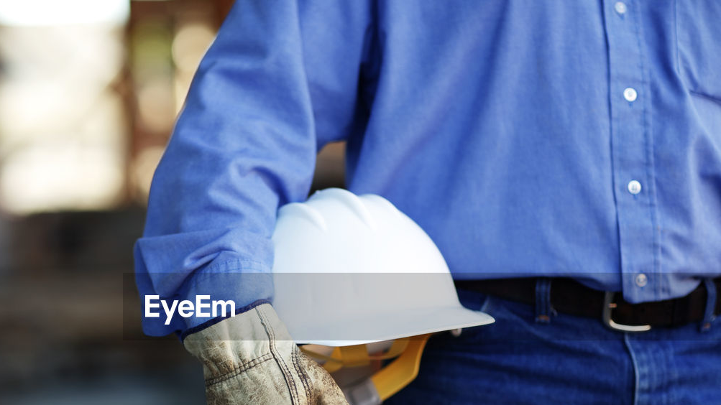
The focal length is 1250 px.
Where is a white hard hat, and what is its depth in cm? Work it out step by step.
Position in the image: (363, 284)
Edge pixels: (287, 205), (422, 349)
Size in the image = √((422 - 287)² + (349 - 205)²) = 197 px
Actual size ≈ 20.4 cm
Depth = focal length · actual size / size in the image = 1250 · 20.4 / 197 = 129.4 cm
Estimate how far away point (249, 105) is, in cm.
129.7
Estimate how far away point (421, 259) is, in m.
1.30
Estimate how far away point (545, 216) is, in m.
1.31
